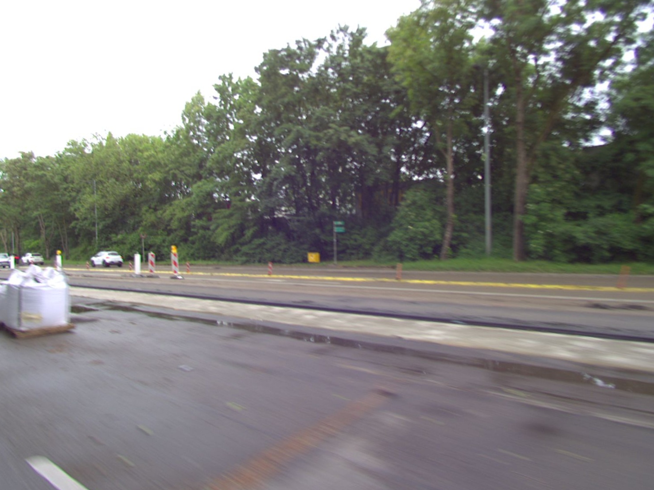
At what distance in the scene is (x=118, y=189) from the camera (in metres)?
42.9

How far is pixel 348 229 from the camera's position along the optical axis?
115 feet

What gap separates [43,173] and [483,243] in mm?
55350

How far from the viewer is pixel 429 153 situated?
109ft

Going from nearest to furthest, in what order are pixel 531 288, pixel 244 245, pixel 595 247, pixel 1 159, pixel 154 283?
pixel 531 288, pixel 154 283, pixel 595 247, pixel 244 245, pixel 1 159

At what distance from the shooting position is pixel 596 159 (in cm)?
2404

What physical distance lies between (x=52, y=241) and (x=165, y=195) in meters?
30.7

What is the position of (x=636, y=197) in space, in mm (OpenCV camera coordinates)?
(13739, -2067, 21194)

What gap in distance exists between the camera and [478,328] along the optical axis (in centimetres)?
820

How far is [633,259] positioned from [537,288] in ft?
29.2

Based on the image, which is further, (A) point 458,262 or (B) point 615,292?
(A) point 458,262

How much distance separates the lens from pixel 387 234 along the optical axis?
31.7 metres

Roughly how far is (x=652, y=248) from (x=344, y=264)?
1531 cm

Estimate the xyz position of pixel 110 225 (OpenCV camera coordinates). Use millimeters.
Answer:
(-24987, -2158, 48953)

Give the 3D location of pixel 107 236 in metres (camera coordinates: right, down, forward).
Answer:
(-25.14, -1.01, 48.47)

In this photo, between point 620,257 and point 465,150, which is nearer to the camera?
point 620,257

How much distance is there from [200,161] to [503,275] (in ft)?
104

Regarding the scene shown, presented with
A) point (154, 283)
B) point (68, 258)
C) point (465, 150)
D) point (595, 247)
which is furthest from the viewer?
point (68, 258)

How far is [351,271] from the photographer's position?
1048 inches

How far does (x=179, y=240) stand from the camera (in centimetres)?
4257

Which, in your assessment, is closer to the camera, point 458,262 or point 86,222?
point 458,262

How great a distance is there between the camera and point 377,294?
1358 cm

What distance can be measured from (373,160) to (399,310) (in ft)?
61.8
